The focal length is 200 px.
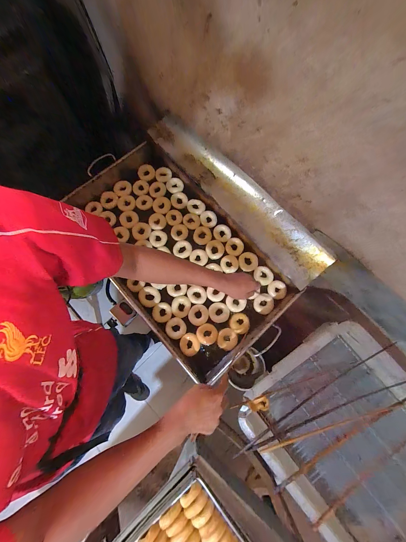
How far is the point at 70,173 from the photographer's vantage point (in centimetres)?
90.3

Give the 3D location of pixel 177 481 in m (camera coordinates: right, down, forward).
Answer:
(-0.077, 0.644, 0.602)

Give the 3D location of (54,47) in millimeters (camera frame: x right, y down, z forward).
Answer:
(-471, -708, 625)

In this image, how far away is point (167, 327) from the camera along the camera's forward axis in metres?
0.699

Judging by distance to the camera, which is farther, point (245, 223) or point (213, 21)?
point (245, 223)

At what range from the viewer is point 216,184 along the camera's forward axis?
0.738 metres

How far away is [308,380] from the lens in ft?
2.236

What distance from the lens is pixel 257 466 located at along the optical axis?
1.097m

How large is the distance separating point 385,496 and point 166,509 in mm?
705

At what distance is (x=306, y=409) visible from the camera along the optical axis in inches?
26.69

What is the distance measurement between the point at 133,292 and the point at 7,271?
1.701 ft

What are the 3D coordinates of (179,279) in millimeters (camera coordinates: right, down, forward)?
(-62, 23, 508)

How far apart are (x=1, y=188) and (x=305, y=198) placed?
24.75 inches

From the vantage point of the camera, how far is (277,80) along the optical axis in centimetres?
40.6

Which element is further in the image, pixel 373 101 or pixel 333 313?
pixel 333 313

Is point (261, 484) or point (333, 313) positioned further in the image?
point (261, 484)

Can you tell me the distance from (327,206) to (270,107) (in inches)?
11.07

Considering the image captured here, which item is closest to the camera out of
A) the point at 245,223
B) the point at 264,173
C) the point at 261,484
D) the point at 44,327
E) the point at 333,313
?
the point at 44,327

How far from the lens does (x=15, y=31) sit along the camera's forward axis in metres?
0.619

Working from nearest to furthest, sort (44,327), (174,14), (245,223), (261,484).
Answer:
1. (44,327)
2. (174,14)
3. (245,223)
4. (261,484)

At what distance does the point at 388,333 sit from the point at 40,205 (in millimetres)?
999

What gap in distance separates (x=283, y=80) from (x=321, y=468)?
3.549 ft

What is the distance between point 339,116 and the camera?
0.371 m
